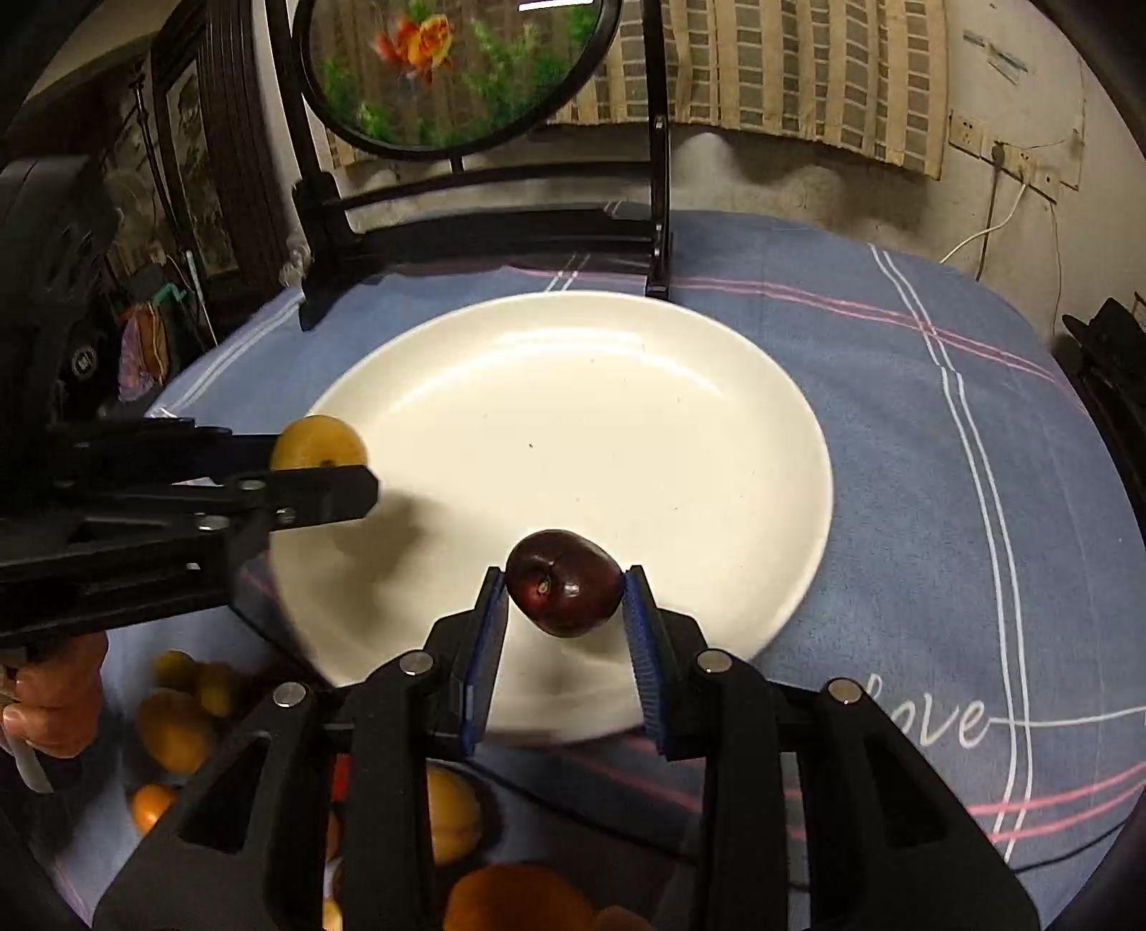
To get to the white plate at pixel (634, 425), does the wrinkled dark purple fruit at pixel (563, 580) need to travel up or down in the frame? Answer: up
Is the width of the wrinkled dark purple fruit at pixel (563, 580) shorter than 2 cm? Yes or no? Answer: no
